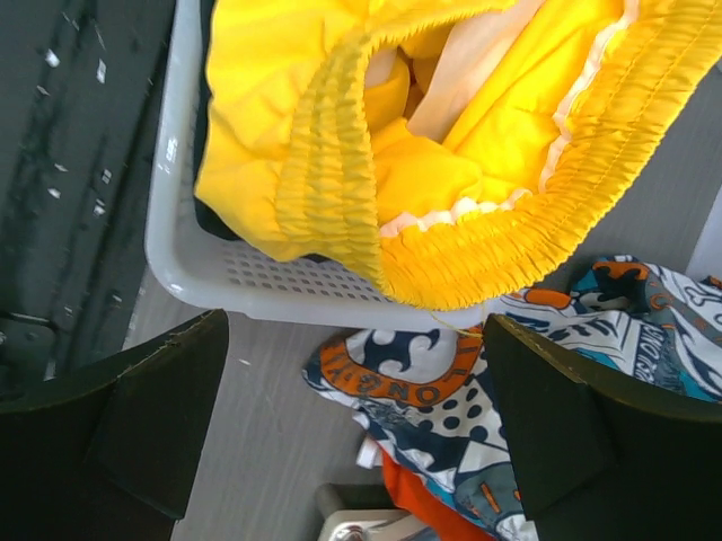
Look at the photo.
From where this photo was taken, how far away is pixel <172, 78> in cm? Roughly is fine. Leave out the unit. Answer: 23
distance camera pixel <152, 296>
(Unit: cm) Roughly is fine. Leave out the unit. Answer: 35
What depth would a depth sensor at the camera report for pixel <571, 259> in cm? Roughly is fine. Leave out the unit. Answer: 54
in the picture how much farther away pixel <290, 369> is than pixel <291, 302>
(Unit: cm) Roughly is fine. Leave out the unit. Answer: 13
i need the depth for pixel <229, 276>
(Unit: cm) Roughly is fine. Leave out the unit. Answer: 28
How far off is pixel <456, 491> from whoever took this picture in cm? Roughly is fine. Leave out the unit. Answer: 27
